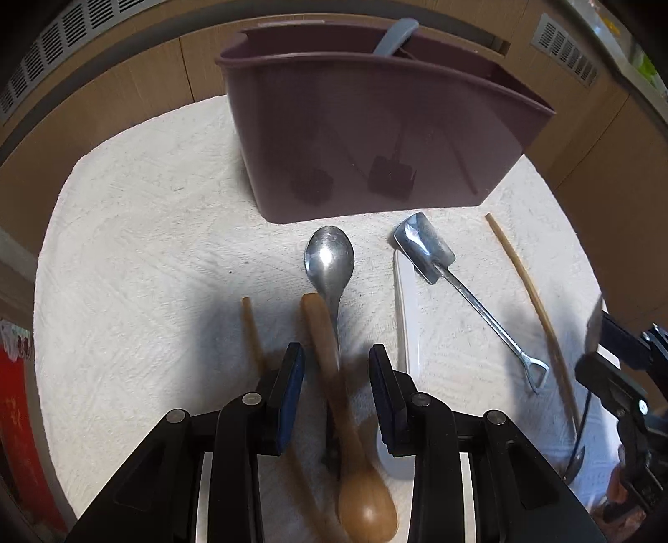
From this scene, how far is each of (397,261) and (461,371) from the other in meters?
0.08

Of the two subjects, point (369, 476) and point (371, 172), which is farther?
point (371, 172)

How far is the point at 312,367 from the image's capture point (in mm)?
125

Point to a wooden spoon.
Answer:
(363, 505)

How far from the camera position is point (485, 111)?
0.292ft

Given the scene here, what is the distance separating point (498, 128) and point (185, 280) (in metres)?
0.20

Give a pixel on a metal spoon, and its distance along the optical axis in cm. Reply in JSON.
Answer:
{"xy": [329, 255], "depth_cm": 13.9}

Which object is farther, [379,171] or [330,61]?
[379,171]

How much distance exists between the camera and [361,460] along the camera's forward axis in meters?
0.10

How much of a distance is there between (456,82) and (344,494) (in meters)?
0.20

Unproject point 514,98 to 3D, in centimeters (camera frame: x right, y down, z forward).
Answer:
(8.9, -9.2, 7.9)

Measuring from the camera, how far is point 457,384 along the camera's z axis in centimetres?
12.6

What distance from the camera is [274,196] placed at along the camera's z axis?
13.2cm

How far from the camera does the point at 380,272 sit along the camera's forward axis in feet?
0.49

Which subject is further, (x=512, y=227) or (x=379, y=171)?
(x=512, y=227)

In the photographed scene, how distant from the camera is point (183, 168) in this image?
0.17 metres

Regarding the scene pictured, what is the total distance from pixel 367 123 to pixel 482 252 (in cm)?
12.3

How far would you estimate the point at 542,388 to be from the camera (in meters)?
0.13

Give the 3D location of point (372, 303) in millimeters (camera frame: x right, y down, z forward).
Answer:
(21, 12, 141)
